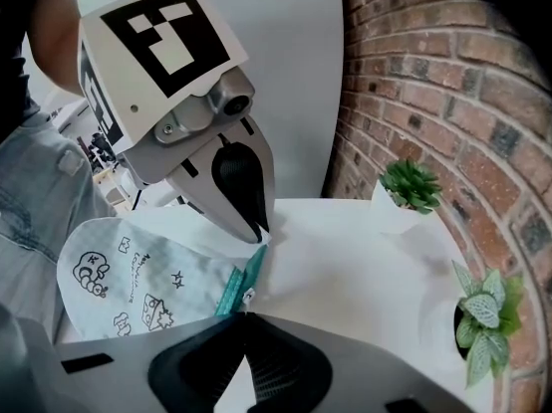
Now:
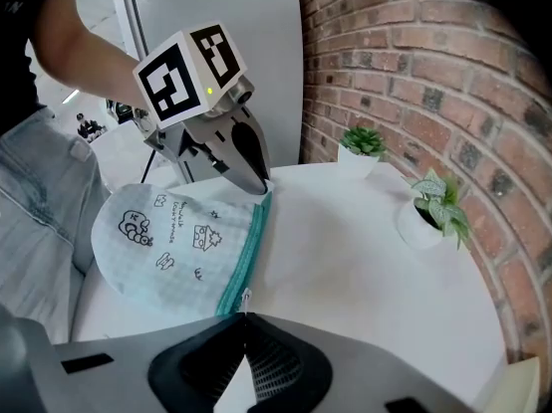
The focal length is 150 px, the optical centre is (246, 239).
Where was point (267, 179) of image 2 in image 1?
[263, 226]
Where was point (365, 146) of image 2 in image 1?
[414, 198]
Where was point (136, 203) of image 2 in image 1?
[98, 243]
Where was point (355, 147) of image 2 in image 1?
[399, 195]
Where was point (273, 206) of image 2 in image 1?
[266, 262]
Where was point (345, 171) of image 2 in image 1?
[377, 219]
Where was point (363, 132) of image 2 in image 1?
[415, 176]
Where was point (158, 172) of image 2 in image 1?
hidden
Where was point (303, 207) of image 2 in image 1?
[304, 275]
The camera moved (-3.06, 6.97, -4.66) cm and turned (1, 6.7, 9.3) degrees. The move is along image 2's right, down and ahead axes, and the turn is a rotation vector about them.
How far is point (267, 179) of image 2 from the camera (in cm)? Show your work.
In image 1: (263, 226)
Lens distortion: small
Corrected for the turn = (263, 226) rotated by (-1, -6.7, -9.3) degrees = (243, 228)
Parallax in y = 228 − 179 = 49 px
Pixels from centre = 228 − 239 = -11 px
Depth = (focal length × move down − pixels from centre × move ahead) / parallax = (150 × 6.97 − (-11) × (-4.66)) / 49 = (1045.5 − 51.26) / 49 = 994.24 / 49 = 20.3 cm
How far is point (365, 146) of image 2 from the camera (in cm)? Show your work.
In image 1: (414, 198)
Lens distortion: too large to triangulate
Depth by eye ≈ 15.7 cm
